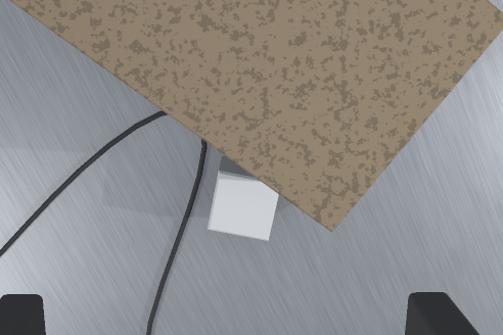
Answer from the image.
1. The cube at (241, 203) — depth, in meters?
0.26 m
2. How far is the fingertip position from the box at (262, 26), in meters?
0.11 m
3. left or right of the gripper, point (462, 106)?
Right
4. How far is it, along the gripper's heading, from the fingertips to point (462, 106), in meters?
0.19 m
5. gripper axis vs the cube at (241, 203): inside 0.02 m?
No
